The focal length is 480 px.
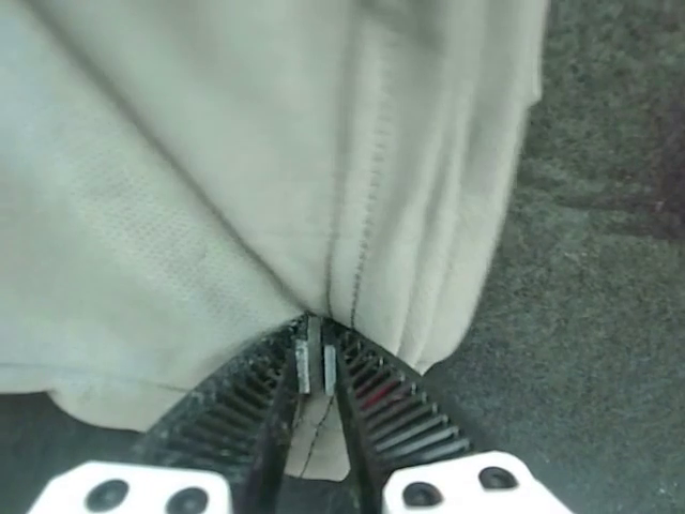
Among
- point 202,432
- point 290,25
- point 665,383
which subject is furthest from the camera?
point 665,383

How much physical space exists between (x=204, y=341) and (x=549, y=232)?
3.81 inches

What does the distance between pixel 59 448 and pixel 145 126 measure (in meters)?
0.101

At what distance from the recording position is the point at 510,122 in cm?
11.6

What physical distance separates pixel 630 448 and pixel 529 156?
94 millimetres

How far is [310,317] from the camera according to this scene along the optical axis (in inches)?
5.25

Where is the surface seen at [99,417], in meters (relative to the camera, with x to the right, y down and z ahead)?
(-0.068, 0.048, 0.140)

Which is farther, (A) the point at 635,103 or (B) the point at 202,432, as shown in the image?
(A) the point at 635,103

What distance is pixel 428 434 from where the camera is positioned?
89 millimetres

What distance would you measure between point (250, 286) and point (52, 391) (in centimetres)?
6.5

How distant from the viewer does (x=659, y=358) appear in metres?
0.138

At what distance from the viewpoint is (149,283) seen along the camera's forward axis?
12.8 centimetres

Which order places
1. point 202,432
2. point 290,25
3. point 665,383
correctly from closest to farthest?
1. point 202,432
2. point 290,25
3. point 665,383

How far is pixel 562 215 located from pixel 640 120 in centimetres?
2.9

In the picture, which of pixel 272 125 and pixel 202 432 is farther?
pixel 272 125

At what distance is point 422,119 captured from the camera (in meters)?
0.117

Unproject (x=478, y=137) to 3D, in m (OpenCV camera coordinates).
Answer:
(0.034, -0.027, 0.118)

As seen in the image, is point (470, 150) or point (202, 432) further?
point (470, 150)

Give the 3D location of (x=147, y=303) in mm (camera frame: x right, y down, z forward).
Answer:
(-51, 14, 130)

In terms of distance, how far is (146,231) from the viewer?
0.123 metres

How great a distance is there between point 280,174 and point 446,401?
0.066 metres

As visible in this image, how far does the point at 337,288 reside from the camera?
0.418ft

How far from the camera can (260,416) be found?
3.76 inches
